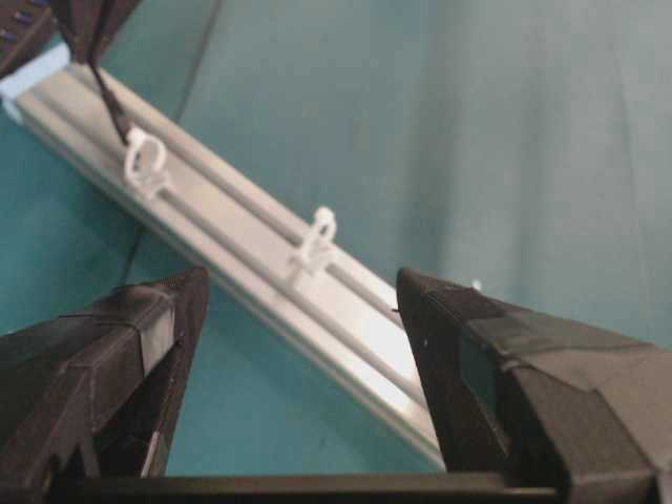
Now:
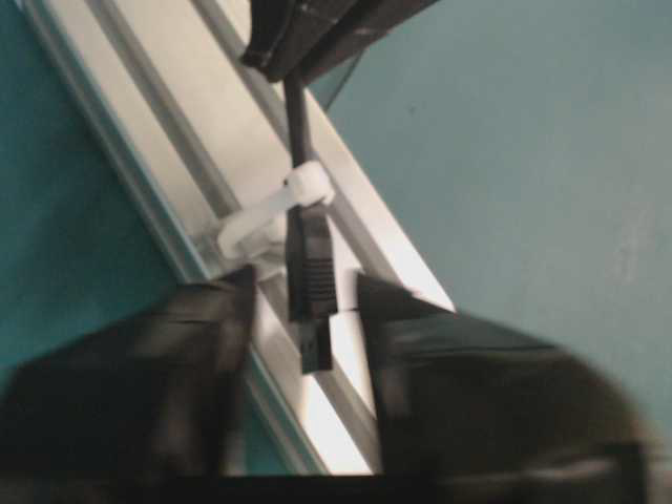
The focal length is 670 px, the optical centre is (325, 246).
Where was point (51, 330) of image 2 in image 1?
[79, 247]
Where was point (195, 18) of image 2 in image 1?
[100, 100]
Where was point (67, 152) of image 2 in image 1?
[63, 178]
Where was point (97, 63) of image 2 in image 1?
[63, 133]
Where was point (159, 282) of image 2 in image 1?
[120, 217]
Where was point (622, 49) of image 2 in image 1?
[334, 41]
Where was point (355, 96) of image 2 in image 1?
[192, 111]
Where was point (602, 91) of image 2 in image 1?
[326, 66]
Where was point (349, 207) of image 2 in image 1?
[189, 155]
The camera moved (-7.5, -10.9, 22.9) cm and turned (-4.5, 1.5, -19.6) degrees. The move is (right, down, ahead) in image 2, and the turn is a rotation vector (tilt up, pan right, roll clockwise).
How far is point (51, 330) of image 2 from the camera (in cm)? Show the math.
Match in image 1: (79, 247)
Lens distortion: small
With the camera's turn undone = (79, 247) rotated by (4.5, -1.5, 19.6) degrees = (80, 108)
Shift in y = 108 − 330 = -222 px
Pixels from centre = 108 − 246 = -138 px
Depth = (focal length × move down − pixels from centre × move ahead) / shift = (670 × (-10.9) − (-138) × 22.9) / (-222) = (-7303 − (-3160.2)) / (-222) = -4142.8 / (-222) = 18.7 cm
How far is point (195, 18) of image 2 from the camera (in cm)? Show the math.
Match in image 1: (100, 100)
Lens distortion: small
With the camera's turn undone = (100, 100) rotated by (4.5, -1.5, 19.6) degrees = (148, -30)
Shift in y = -30 − 18 = -48 px
Pixels from centre = -30 − 246 = -276 px
Depth = (focal length × move down − pixels from centre × move ahead) / shift = (670 × (-10.9) − (-276) × 22.9) / (-48) = (-7303 − (-6320.4)) / (-48) = -982.6 / (-48) = 20.5 cm
